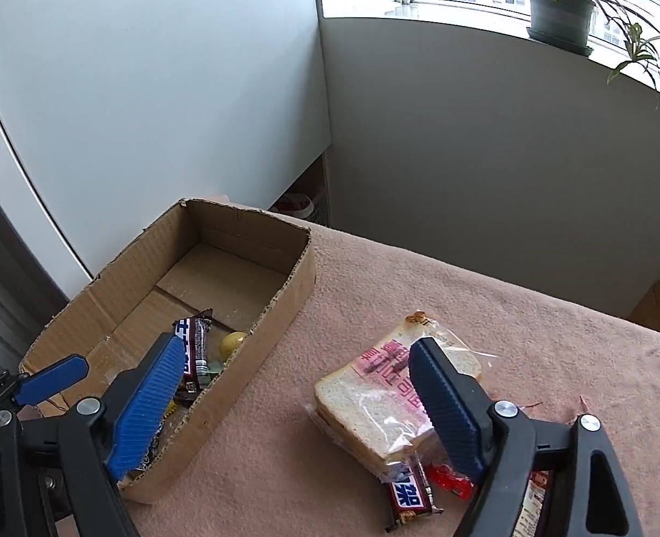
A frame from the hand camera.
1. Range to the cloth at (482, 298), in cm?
30 centimetres
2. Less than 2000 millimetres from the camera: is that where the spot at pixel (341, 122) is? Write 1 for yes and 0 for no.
1
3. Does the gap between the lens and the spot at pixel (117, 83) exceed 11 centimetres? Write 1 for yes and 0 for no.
1
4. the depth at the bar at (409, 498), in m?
0.18 metres
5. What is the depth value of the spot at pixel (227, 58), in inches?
16 inches
